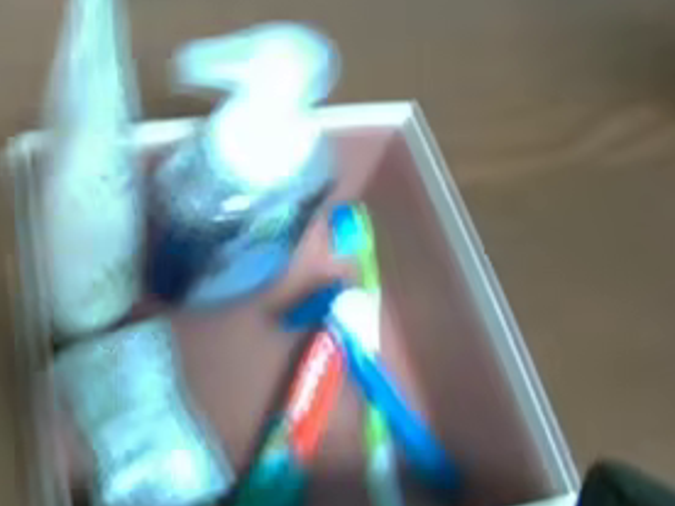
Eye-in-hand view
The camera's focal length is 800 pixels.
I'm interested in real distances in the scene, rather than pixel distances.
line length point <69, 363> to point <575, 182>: 13.1 inches.
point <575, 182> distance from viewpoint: 20.7 inches.
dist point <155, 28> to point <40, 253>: 9.6 inches.
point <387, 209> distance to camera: 16.5 inches.
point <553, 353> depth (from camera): 18.1 inches.
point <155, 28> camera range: 19.5 inches.
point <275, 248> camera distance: 14.5 inches.
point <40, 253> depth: 11.9 inches.
